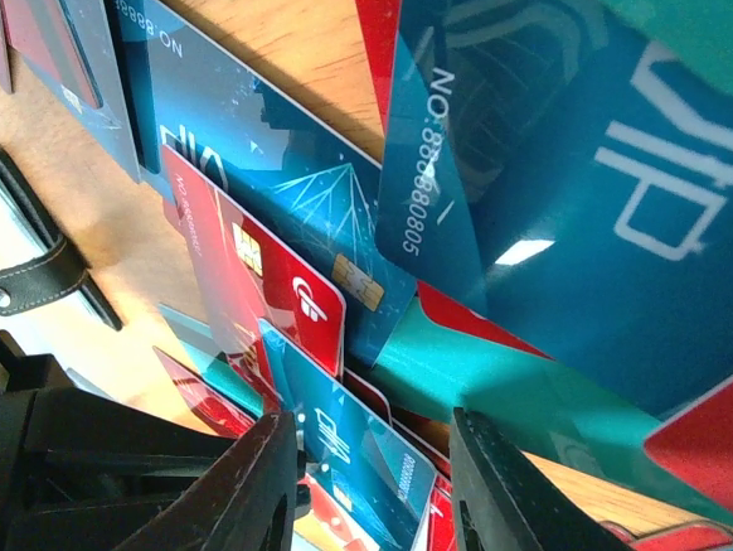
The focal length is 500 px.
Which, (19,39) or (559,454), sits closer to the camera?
(559,454)

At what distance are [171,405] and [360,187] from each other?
11.42 inches

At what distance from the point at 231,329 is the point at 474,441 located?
0.090 m

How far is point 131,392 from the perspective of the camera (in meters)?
0.412

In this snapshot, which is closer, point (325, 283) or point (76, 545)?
point (325, 283)

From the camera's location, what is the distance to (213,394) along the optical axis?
0.219 metres

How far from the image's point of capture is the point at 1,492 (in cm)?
12.1

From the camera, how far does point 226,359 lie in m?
0.175

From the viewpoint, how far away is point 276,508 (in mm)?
86

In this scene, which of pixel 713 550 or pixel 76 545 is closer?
pixel 713 550

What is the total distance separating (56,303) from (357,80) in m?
0.400

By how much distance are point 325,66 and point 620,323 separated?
0.050 m

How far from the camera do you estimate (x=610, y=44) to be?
0.041 metres

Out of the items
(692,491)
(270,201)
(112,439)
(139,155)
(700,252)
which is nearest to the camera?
(700,252)

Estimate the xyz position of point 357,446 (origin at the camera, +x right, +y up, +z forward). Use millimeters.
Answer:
(-2, -44, 129)

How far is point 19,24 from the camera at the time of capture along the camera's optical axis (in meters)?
0.113

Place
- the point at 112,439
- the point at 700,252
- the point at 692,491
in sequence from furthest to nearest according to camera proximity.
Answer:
the point at 112,439
the point at 692,491
the point at 700,252

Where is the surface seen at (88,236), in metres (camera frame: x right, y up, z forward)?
(-0.113, 0.016, 0.201)

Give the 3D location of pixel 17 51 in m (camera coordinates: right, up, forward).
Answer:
(-0.094, 0.061, 0.131)

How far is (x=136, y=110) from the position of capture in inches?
4.08

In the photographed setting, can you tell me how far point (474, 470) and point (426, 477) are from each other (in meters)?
0.037

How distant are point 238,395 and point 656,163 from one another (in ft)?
0.566

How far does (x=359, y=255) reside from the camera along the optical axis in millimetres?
85
